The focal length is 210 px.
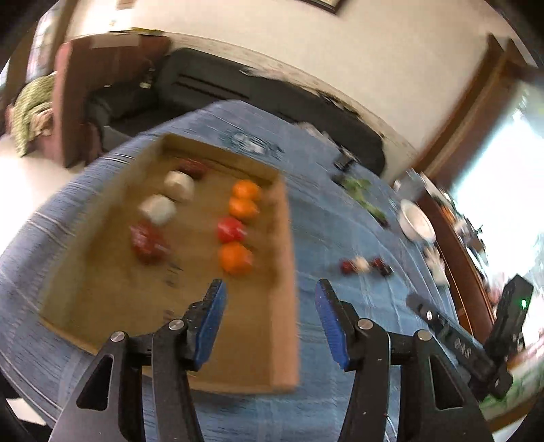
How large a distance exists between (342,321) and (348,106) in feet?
5.403

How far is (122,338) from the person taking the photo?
61 mm

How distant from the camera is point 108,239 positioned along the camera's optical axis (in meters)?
0.165

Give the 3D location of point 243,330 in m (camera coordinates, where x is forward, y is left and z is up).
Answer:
(0.176, 0.026, -0.094)

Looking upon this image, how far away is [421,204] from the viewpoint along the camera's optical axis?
1048mm

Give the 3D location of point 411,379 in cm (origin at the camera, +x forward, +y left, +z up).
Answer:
(4.7, -5.0, -5.3)

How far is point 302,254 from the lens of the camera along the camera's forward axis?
0.287 metres

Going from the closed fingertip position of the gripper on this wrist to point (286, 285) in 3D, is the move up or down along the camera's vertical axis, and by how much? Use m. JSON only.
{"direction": "down", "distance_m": 0.022}

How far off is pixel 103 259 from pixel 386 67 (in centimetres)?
185.6

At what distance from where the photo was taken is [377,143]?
4.227 ft

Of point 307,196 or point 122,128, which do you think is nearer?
point 307,196

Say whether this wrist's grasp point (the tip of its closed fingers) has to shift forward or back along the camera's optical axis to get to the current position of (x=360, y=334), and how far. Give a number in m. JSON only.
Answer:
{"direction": "back", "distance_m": 0.062}

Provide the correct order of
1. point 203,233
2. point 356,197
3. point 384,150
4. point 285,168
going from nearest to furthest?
point 203,233 < point 285,168 < point 356,197 < point 384,150

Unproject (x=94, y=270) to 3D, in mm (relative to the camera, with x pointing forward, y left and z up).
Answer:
(139, 163, -39)

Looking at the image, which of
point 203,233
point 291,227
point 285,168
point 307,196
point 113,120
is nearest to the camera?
point 203,233

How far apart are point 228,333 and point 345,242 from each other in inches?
10.22

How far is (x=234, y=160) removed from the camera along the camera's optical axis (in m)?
0.313

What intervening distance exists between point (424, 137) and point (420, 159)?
1.172 feet

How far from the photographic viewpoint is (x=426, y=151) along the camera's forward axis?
115.3cm

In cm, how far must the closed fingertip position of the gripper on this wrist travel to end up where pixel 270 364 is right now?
9.6

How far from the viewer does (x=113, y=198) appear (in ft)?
0.586

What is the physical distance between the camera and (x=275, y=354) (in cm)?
16.8

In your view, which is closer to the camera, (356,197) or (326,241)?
(326,241)

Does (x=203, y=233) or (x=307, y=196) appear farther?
(x=307, y=196)

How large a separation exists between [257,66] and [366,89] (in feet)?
2.764

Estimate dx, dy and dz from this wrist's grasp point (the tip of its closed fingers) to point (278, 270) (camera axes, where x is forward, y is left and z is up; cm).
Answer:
(9.8, -0.9, -1.2)

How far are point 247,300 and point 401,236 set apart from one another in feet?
1.612
